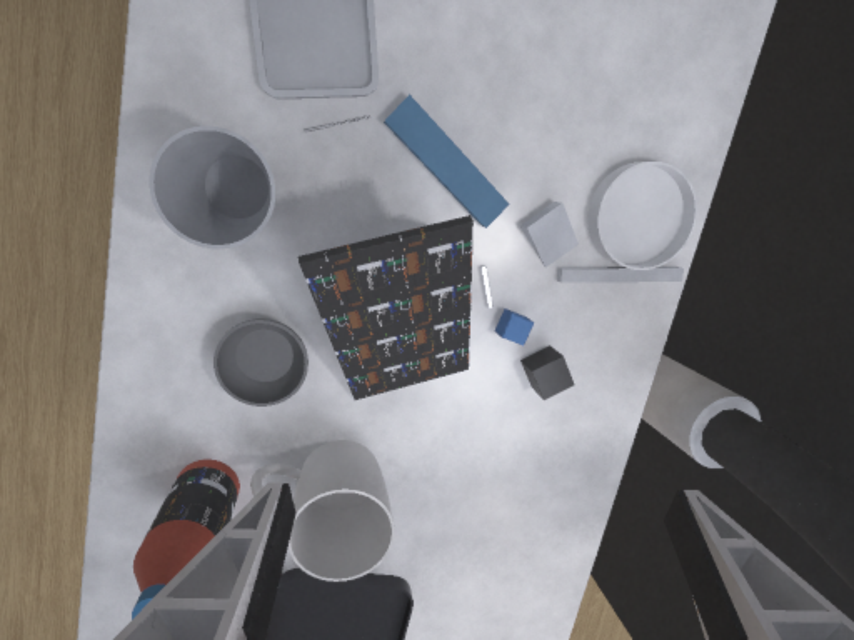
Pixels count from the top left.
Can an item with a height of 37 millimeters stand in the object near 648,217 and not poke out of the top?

No.

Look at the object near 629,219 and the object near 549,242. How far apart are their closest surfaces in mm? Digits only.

14

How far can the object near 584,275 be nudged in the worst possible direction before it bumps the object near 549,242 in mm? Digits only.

7

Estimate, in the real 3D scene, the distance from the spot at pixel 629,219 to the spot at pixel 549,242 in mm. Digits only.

89

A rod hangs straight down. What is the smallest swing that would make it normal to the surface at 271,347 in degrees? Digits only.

0

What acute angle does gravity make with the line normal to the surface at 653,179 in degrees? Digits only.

0

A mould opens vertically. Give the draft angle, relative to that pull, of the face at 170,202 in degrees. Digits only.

8

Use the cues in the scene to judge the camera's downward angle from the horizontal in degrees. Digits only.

72

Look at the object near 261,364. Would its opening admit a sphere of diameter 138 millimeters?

No.

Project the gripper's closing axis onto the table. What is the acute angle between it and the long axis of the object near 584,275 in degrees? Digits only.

1

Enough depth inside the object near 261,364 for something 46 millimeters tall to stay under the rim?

No.

